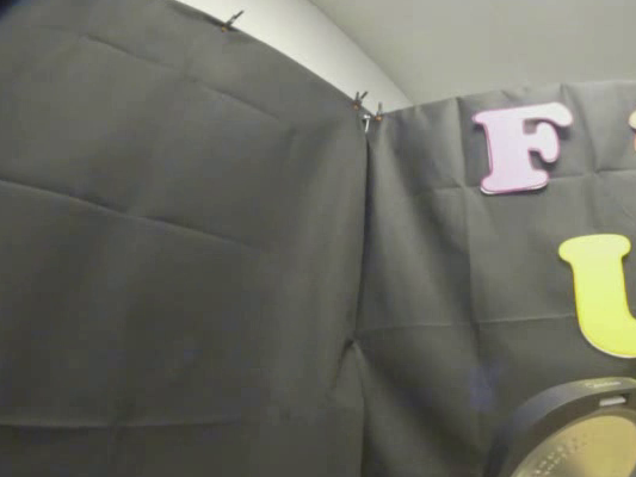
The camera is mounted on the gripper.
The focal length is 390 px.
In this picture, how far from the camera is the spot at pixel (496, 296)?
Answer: 87.3 cm
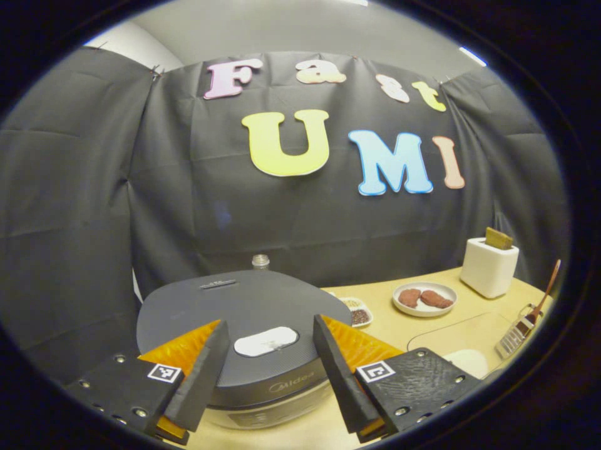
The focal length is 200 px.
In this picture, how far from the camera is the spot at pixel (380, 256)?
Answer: 79.5 cm
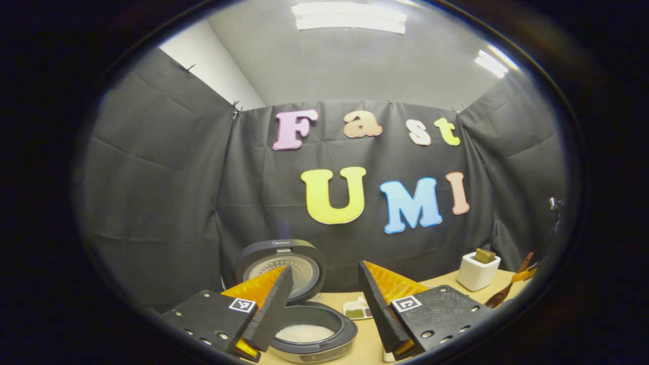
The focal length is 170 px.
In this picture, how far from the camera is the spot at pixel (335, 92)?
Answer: 280.4 cm
